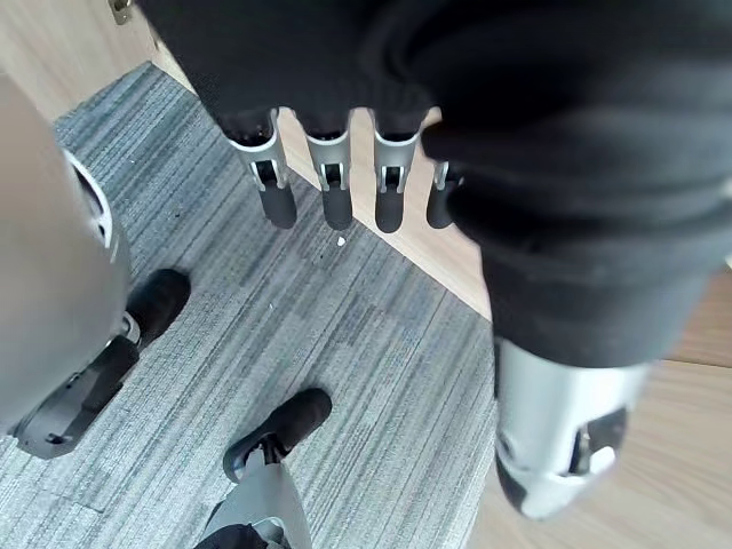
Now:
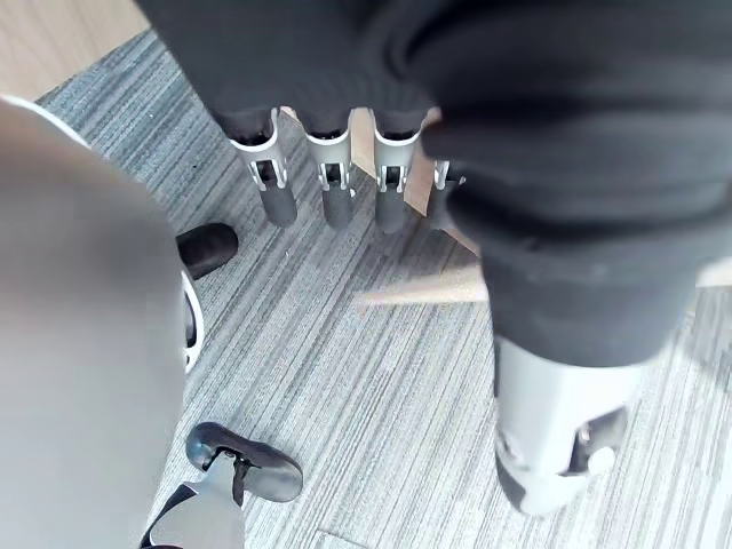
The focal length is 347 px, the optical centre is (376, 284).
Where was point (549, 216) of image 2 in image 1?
on the gripper
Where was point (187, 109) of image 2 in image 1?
[170, 154]
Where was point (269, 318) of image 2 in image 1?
[249, 374]
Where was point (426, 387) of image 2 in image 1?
[407, 440]
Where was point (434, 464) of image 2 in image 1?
[410, 519]
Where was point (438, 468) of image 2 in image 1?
[415, 522]
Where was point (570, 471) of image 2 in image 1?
on the gripper
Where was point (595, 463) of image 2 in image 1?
on the gripper
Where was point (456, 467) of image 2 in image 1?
[433, 520]
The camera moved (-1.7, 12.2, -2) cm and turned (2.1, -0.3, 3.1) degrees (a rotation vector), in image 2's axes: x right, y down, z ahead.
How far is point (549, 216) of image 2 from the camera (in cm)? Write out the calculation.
In image 1: it moves with the camera, so can't triangulate
Depth ≈ 4.7 cm
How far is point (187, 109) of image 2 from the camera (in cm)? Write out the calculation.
In image 1: (170, 154)
Lens distortion: small
With the camera's turn undone = (170, 154) rotated by (-2.1, 0.3, -3.1) degrees = (169, 180)
Shift in y = 180 - 109 = 71 px
Pixels from centre = 180 - 284 = -104 px
Depth = (focal length · move down - pixels from centre · move ahead) / shift = (347 · 12.2 - (-104) · (-2)) / 71 = (4233.4 - 208) / 71 = 4025.4 / 71 = 56.7 cm
